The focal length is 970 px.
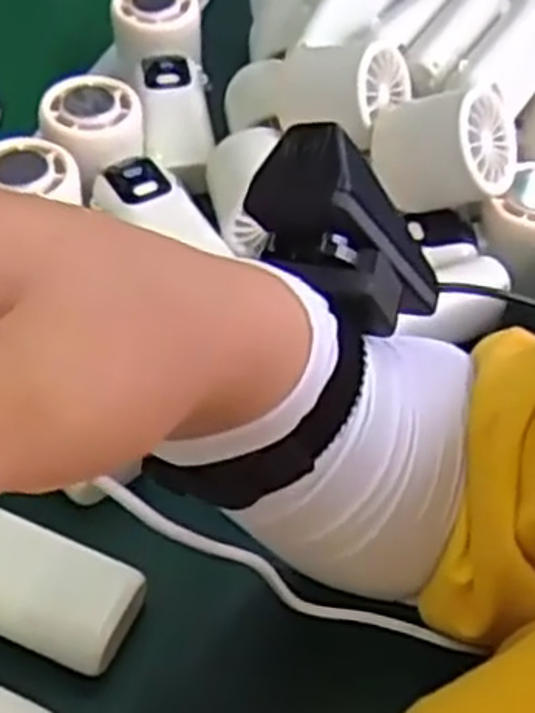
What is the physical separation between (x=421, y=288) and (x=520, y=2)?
32.4cm

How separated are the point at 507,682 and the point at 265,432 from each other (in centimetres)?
9.8

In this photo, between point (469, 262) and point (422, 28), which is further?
point (422, 28)

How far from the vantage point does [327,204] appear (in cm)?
25.6

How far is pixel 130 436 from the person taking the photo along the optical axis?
179mm

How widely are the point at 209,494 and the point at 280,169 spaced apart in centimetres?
9.0

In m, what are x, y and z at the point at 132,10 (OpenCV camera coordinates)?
(-0.085, -0.218, 0.609)

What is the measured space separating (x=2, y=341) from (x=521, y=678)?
17.3 cm

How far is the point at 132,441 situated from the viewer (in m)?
0.179

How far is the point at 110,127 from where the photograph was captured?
20.90 inches

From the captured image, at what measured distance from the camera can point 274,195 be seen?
26.4 cm

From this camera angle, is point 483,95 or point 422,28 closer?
point 483,95

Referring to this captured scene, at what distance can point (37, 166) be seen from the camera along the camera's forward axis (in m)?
0.507

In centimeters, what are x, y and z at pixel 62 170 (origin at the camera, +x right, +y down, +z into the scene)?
(-10.6, -9.6, 50.5)

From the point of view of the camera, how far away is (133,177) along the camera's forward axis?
1.716 feet

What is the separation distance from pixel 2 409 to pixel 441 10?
18.36 inches

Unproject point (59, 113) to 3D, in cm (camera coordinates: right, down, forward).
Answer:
(-11.3, -13.3, 53.3)

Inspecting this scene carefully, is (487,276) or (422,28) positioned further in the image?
(422,28)

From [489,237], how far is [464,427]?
0.190m

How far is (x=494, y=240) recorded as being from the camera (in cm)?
48.8

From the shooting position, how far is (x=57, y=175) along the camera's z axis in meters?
0.502
